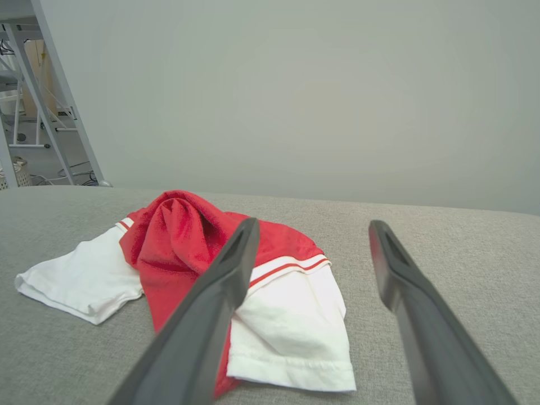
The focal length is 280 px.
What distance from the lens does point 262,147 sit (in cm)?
64.3

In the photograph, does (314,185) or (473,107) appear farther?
(314,185)

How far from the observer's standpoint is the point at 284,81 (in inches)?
21.89

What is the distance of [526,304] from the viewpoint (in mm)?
227

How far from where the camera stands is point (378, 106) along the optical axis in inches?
20.67

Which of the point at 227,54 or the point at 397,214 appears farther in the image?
the point at 227,54

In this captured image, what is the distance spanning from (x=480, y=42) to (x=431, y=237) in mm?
371

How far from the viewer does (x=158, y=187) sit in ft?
2.631

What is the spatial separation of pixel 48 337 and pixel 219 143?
19.77 inches

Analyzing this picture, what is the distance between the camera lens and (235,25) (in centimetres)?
53.2

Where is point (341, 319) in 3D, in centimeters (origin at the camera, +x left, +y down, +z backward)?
(-5.9, 9.7, -22.3)

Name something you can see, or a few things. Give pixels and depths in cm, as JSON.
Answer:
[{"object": "garment", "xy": [181, 242], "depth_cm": 25.0}]

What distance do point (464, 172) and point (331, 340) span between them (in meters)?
0.525

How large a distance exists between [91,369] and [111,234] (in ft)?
0.594

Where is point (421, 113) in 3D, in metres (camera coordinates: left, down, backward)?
(-0.296, -0.175, -0.508)

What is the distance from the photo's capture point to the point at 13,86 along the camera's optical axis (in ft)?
7.354

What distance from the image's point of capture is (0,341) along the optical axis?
247mm
